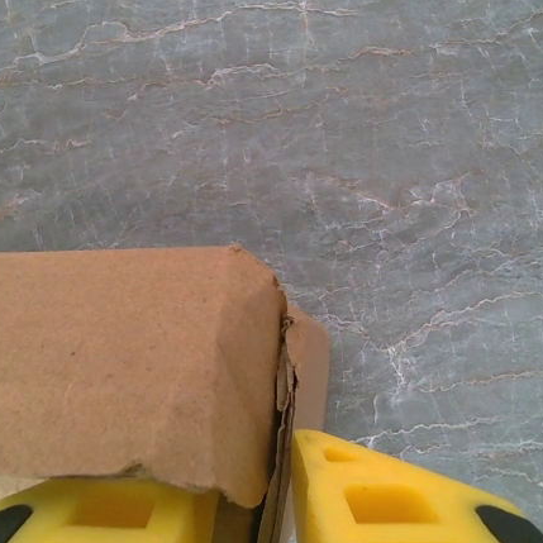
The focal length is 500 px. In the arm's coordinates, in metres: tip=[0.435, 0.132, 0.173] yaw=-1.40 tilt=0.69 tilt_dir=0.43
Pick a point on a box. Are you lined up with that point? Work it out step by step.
Box: at (0, 372)
Where the gripper would land if it went straight down: (253, 452)
Gap right in the image ≈ -0.036 m
Gap up in the image ≈ 0.014 m
Image right, in the arm's axes = (cos(yaw), sin(yaw)) = (cos(-1.40), sin(-1.40)) = (0.170, -0.985)
Image up, in the arm's axes = (-sin(yaw), cos(yaw)) = (0.985, 0.170)
Move = gap right · image right + gap up · image up = -0.036 · (0.170, -0.985) + 0.014 · (0.985, 0.170) = (0.008, 0.038) m
New position = tip + move = (0.435, 0.132) + (0.008, 0.038) = (0.443, 0.170) m
Distance to move = √(0.008² + 0.038²) = 0.039 m
Lined up (within 0.02 m)? 0.039 ≥ 0.02, so no
